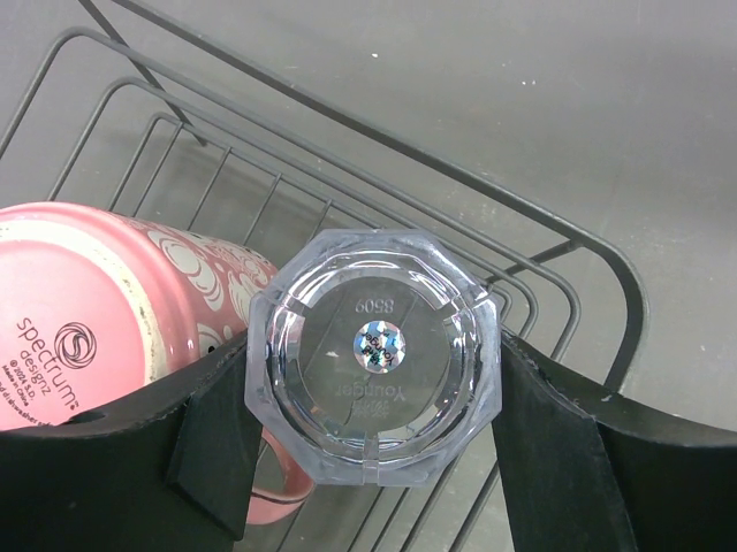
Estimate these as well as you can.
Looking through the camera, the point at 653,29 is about 9.4 inches away.
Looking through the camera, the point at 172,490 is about 3.1 inches away.
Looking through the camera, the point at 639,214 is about 9.2 inches away.
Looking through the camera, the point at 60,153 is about 10.3 inches away.
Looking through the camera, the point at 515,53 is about 9.6 inches away.
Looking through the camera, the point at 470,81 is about 9.7 inches away.
